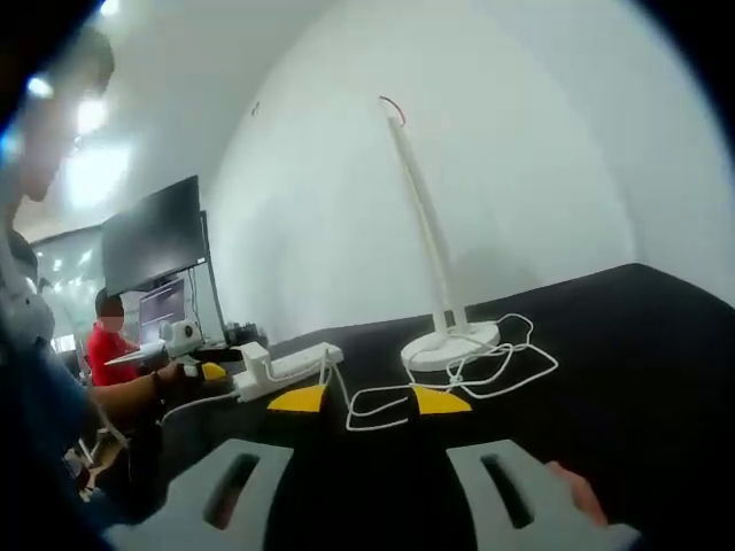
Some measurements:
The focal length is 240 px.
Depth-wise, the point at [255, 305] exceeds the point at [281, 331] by 23 cm.
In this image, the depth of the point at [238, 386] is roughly 31 cm.
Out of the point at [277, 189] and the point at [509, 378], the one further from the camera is the point at [277, 189].
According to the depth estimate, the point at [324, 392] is 10 cm from the camera.
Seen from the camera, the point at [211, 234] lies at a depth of 231 cm.
